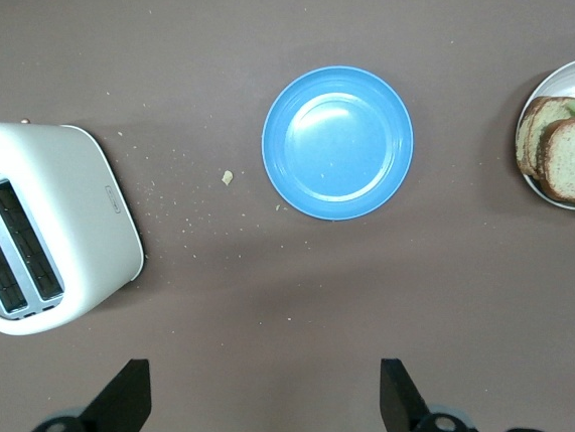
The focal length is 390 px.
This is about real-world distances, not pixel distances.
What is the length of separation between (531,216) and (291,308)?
1.202 ft

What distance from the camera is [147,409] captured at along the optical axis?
0.15 m

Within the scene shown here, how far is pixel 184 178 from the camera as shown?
543mm

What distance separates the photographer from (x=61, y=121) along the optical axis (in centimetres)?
53.2

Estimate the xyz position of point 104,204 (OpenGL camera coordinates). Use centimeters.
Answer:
(-22.7, 1.4, -48.3)

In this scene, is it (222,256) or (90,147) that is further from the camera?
(222,256)

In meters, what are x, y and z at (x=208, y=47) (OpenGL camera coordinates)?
(-0.103, 0.221, -0.513)

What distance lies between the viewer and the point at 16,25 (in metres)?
0.51

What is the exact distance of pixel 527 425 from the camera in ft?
1.97

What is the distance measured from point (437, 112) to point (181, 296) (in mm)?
444

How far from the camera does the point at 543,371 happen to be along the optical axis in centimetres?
58.4

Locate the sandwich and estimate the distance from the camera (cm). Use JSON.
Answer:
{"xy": [568, 157], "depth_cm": 47.2}

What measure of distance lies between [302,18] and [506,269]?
0.45 meters

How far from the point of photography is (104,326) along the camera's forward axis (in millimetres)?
584

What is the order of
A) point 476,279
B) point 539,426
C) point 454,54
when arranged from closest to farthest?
1. point 454,54
2. point 476,279
3. point 539,426

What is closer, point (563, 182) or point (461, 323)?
point (563, 182)

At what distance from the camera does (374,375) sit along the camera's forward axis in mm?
590

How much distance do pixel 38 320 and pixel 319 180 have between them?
1.199 feet

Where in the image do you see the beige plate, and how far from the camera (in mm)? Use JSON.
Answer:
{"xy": [562, 77], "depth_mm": 501}
